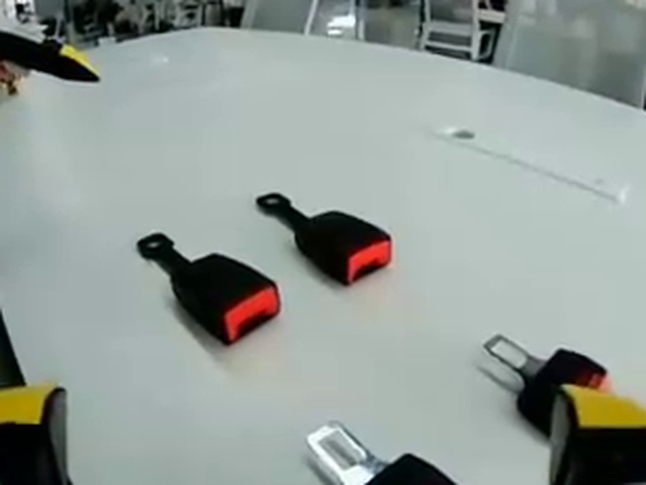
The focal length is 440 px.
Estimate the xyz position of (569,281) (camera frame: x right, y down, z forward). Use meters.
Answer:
(0.213, 0.037, 0.338)

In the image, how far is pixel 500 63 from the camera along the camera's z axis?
107.4 cm

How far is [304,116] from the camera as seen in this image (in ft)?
2.24

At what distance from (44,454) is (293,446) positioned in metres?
0.17

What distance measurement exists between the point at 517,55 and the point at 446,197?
32.82 inches

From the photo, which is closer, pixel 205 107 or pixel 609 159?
pixel 609 159

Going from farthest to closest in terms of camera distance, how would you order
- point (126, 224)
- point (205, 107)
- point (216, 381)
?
point (205, 107) → point (126, 224) → point (216, 381)

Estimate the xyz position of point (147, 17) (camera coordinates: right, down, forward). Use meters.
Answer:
(-2.376, -3.050, 5.117)

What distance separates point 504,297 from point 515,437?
0.13 metres

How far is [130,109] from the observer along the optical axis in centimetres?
73.0

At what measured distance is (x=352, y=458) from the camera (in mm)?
212

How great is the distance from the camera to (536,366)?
0.809 feet

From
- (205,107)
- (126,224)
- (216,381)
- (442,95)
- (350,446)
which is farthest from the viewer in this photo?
(442,95)

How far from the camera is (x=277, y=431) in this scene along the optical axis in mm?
226

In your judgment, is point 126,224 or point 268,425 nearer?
point 268,425

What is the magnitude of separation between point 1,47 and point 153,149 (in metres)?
0.30

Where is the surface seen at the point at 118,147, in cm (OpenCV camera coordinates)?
(-28.9, -13.2, 56.7)

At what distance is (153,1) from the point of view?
498.5 cm

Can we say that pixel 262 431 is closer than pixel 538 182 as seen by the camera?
Yes

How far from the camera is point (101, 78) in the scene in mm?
987

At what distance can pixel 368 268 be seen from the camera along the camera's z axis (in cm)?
34.1

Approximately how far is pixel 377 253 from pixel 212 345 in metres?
0.14

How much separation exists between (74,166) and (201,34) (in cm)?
135.5
